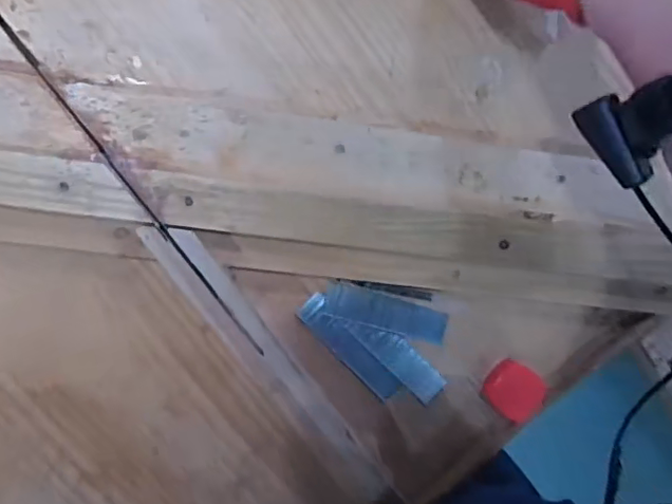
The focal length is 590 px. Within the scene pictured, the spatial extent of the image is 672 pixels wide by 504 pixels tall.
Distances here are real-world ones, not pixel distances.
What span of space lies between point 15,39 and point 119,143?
0.393 feet

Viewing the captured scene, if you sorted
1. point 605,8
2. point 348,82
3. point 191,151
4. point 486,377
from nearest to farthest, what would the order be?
point 605,8
point 191,151
point 348,82
point 486,377

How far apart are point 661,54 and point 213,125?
0.31m

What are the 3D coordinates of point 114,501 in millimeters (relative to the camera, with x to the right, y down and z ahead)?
(-191, 215, 496)

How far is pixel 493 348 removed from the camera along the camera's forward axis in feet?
1.81

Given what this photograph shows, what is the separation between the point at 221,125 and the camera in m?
0.46

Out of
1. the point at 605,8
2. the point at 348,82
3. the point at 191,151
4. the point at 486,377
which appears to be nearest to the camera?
the point at 605,8

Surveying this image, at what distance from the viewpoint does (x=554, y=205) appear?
524 millimetres

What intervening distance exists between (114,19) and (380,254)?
0.961 feet

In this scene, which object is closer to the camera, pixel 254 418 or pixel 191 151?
pixel 191 151

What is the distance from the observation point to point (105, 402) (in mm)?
487

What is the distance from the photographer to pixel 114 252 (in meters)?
0.46

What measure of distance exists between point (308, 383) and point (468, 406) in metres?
0.16

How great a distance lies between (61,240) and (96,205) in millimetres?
58

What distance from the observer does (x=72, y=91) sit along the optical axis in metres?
0.44

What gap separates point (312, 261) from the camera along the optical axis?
1.648ft

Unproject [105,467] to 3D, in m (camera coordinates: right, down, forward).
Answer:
(-0.197, 0.184, 0.491)

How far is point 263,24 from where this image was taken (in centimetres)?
48.2

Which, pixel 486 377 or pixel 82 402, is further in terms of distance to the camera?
pixel 486 377

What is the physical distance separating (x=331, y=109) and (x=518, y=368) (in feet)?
0.95

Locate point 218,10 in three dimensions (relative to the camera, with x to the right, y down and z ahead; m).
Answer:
(-0.097, -0.199, 0.474)

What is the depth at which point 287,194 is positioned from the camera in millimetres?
476
